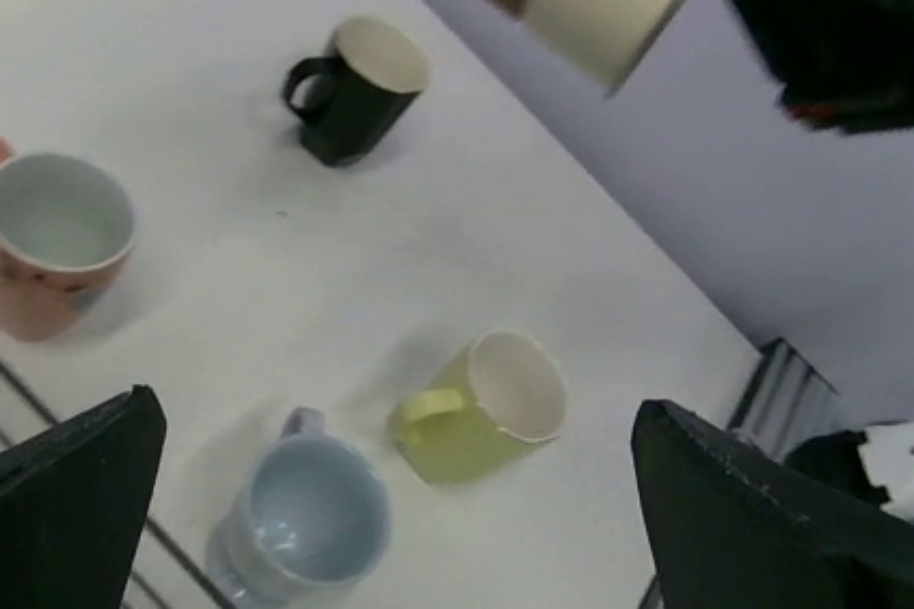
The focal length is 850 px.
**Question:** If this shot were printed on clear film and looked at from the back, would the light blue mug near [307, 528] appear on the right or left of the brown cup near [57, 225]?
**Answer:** Left.

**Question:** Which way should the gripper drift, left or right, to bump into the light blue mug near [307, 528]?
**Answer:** Left.

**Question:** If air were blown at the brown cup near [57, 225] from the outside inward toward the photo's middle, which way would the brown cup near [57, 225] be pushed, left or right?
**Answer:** Right.

